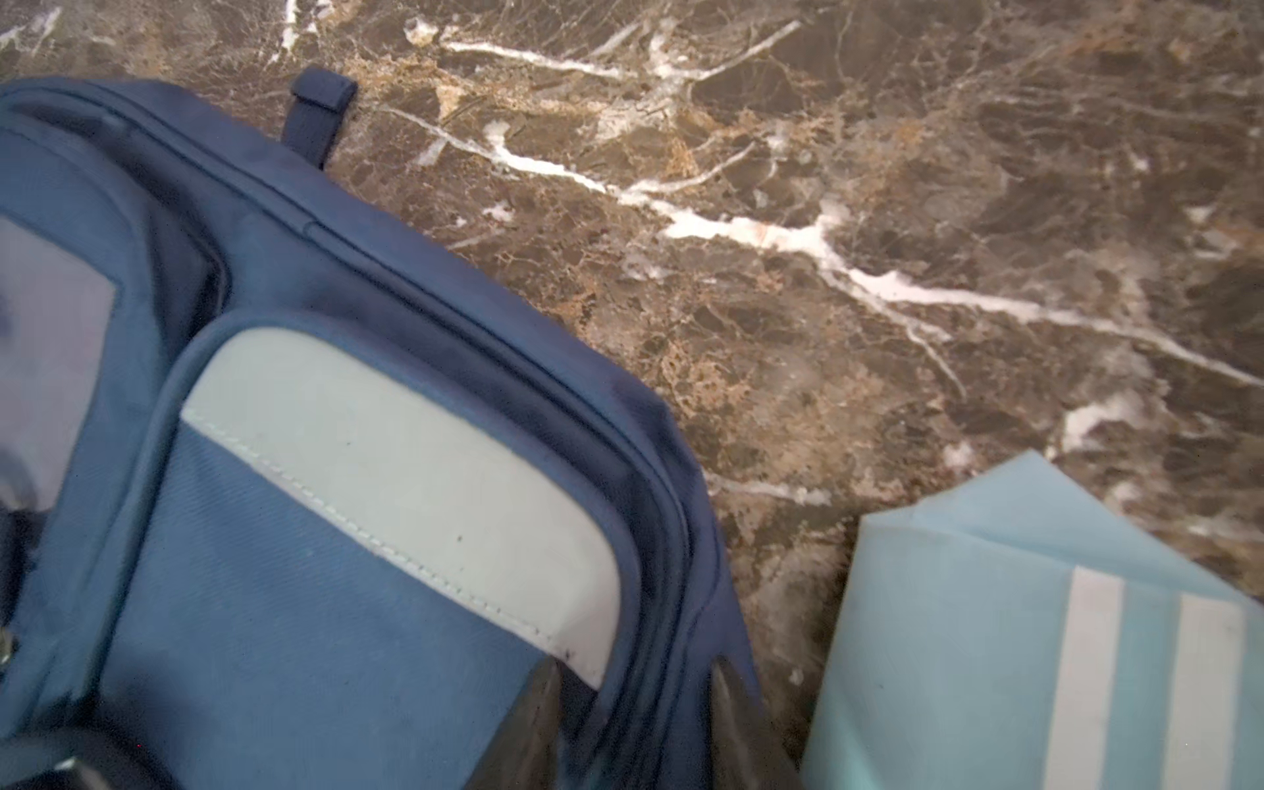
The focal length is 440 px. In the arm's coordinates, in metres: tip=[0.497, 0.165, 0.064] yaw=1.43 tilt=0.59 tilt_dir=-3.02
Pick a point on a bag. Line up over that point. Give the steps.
Bag: at (353, 495)
Going straight down, the gripper lands at: (626, 637)
Gap right in the picture ≈ -0.064 m
Gap up in the picture ≈ 0.029 m
Picture right, in the arm's axes = (cos(yaw), sin(yaw)) = (cos(1.43), sin(1.43)) = (0.140, 0.990)
Picture up, in the arm's axes = (-sin(yaw), cos(yaw)) = (-0.990, 0.140)
Move = gap right * picture right + gap up * picture up = -0.064 * (0.140, 0.990) + 0.029 * (-0.990, 0.140) = (-0.038, -0.059) m
Goal = tip + move = (0.497, 0.165) + (-0.038, -0.059) = (0.459, 0.106) m
Distance to move = sqrt((-0.038)^2 + (-0.059)^2) = 0.070 m
Already lined up (within 0.02 m)? 0.070 >= 0.02, so no
